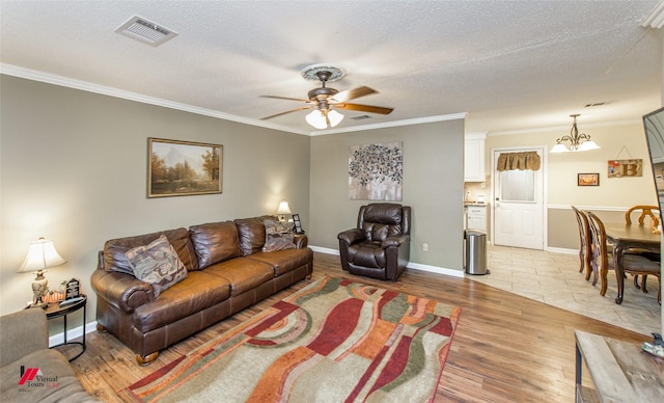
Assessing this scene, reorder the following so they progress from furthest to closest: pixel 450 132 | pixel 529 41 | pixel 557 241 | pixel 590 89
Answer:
pixel 557 241 → pixel 450 132 → pixel 590 89 → pixel 529 41

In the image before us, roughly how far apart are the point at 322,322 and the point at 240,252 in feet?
5.20

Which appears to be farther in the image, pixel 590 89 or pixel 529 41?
pixel 590 89

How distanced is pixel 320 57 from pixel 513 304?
3.50 meters

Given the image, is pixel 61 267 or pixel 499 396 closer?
pixel 499 396

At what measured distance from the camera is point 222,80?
9.20 feet

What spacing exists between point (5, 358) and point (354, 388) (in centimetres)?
211

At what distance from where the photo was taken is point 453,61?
94.5 inches

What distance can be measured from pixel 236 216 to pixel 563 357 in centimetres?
421

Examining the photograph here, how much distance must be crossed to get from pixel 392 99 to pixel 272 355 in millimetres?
3108

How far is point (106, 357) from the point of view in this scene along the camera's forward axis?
2.37 m

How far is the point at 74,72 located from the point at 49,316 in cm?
214

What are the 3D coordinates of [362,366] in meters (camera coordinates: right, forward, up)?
(0.25, 2.21, -1.32)

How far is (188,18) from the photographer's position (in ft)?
5.67

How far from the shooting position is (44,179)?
8.48 feet

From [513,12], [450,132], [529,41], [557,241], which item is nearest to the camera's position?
[513,12]

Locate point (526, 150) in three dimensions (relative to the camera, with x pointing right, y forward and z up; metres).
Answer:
(4.22, 5.96, 1.11)

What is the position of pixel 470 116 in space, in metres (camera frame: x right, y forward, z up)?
(2.26, 4.49, 1.38)

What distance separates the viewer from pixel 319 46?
2090 millimetres

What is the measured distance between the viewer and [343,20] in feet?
5.76

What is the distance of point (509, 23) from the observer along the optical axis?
1.82m

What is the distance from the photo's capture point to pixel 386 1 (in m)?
1.58

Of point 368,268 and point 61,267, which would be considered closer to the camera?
point 61,267
